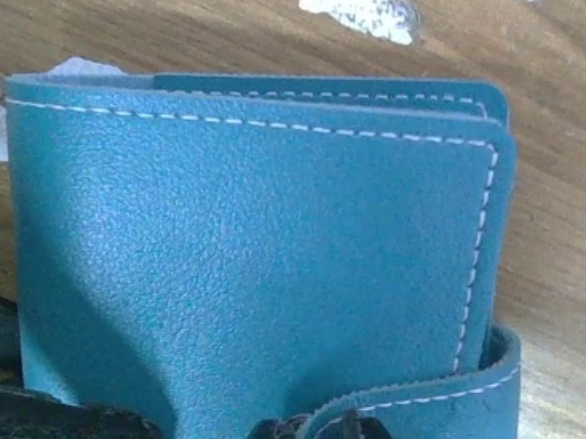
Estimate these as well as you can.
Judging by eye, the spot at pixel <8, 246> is 120 mm from the camera.
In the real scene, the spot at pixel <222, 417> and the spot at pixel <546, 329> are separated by 59 mm, point to point.
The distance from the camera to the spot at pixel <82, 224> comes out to 91 mm.
